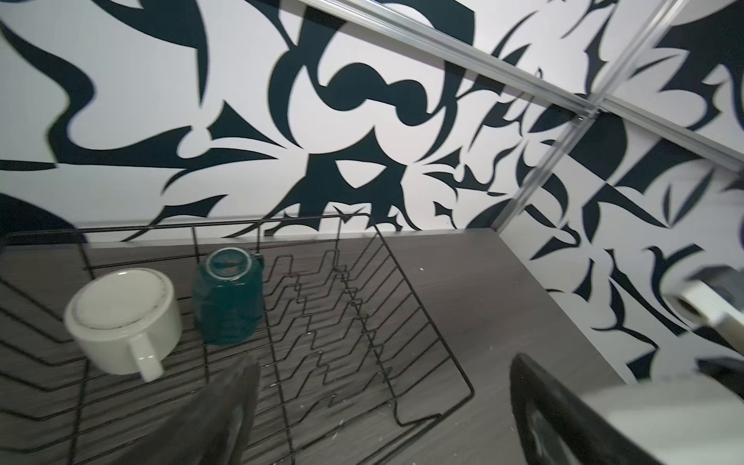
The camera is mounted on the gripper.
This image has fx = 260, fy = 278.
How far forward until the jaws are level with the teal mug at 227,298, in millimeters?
~167 millimeters
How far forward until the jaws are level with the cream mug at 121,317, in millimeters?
~128 millimeters
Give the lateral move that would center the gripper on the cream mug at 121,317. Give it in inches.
10.1 inches to the left
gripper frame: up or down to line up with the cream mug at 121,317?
Down
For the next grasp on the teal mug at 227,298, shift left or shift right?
Left
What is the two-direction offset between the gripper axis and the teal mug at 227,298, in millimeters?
175 millimeters to the left, then 118 millimeters down
